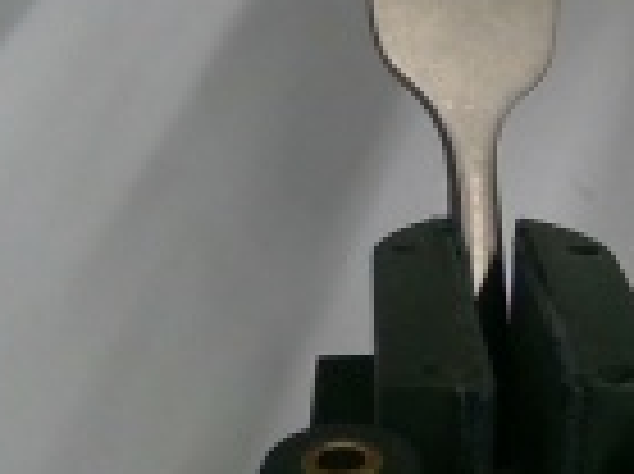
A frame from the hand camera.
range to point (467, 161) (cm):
10
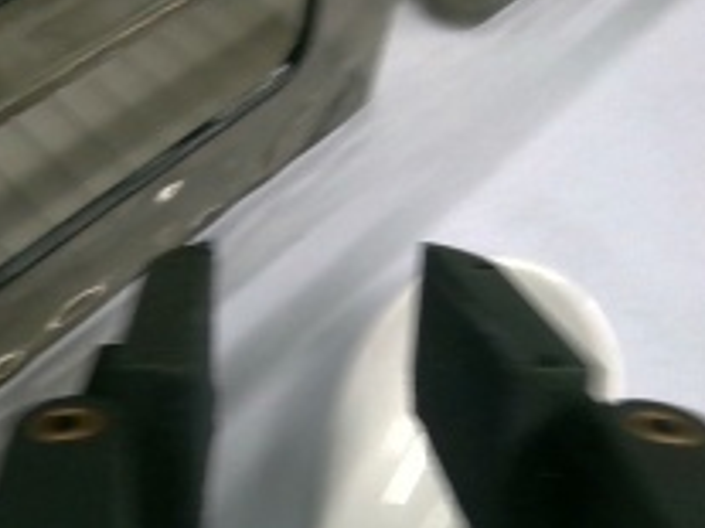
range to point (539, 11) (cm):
20
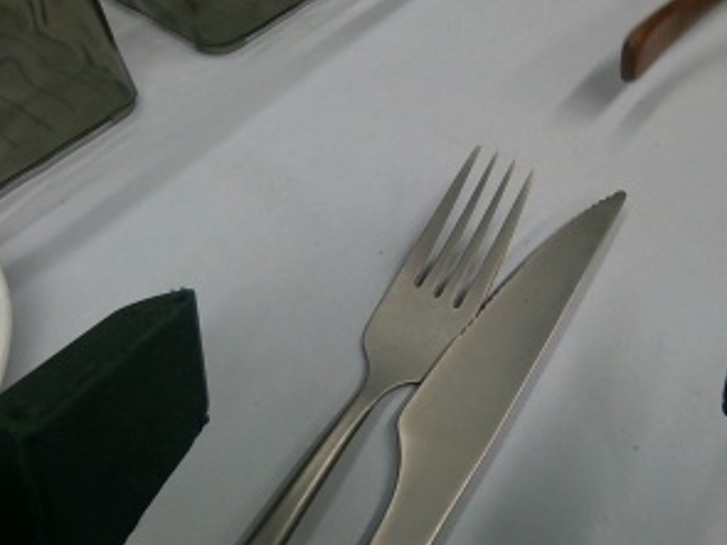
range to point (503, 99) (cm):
19
